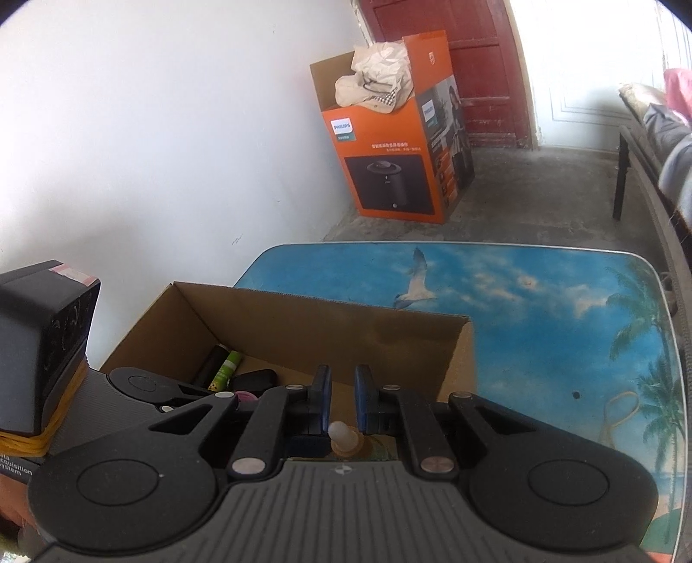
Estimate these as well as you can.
Checking: how far is the surface at column 302, row 103 from my camera right now in millimetres?
Roughly 1119 millimetres from the viewpoint.
Depth-wise, which is further back, the surface at column 207, row 192 or the surface at column 305, row 227?
The surface at column 305, row 227, it's more distant.
Depth to the surface at column 575, row 178, please. I need it in millimetres.
Estimated at 1097 millimetres.
